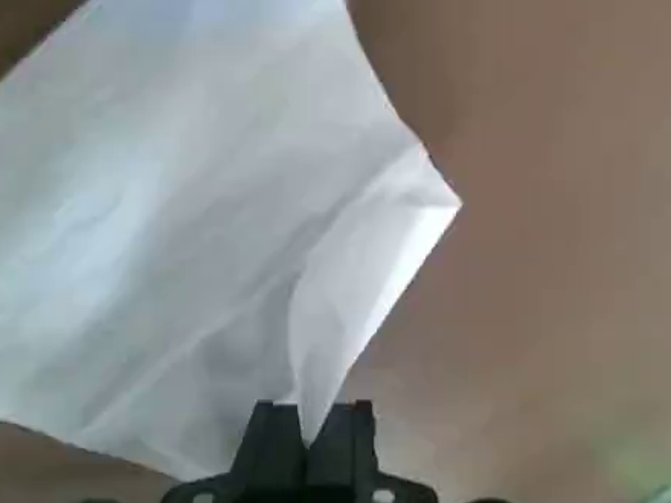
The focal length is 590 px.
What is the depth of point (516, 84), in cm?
15.7
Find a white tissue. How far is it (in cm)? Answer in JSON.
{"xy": [168, 226], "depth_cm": 14.8}
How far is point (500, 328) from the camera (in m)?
0.212
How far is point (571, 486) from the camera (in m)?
0.307
